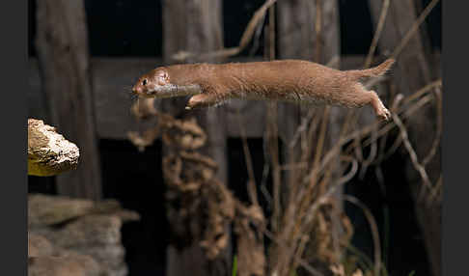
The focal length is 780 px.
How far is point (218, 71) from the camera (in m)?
0.632
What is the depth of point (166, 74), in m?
0.620
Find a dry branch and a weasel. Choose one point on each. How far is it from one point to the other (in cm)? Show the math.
Dry branch: at (49, 151), depth ~ 62.3 cm
Weasel: at (263, 84), depth ~ 62.2 cm
Difference across the image ~ 17.9 cm
Depth difference = 62.3 - 62.2 = 0.1 cm
Total distance = sqrt(difference across the image**2 + depth difference**2) = sqrt(17.9**2 + 0.1**2) = 17.9 cm
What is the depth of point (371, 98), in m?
0.611
